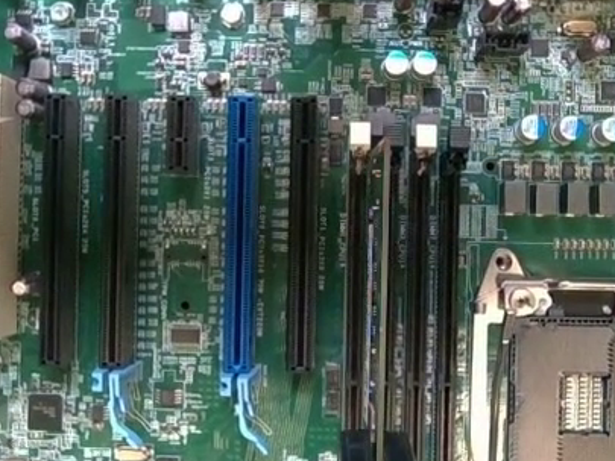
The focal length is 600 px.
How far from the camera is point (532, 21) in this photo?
0.659ft

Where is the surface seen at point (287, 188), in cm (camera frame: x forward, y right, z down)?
(20.4, -0.7, -1.4)

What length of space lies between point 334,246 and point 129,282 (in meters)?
0.070

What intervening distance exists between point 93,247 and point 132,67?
0.209ft

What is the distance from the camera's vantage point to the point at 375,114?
201mm

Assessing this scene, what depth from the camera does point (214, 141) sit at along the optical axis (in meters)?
0.206

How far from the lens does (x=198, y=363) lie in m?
0.206

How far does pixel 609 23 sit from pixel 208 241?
157 millimetres

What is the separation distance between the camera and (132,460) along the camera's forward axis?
206 mm

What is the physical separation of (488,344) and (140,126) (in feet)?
0.459

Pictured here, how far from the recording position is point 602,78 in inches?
7.87

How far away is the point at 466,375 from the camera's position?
20.1 cm

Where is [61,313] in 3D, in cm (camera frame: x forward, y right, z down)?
(20.1, -8.2, 2.7)

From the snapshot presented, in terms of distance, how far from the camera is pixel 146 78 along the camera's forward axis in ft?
0.677

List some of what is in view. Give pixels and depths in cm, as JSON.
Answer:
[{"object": "silver CPU socket", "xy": [585, 384], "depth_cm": 19.9}, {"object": "ram", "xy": [384, 337], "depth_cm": 20.0}, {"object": "green motherboard", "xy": [182, 263], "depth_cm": 20.6}]
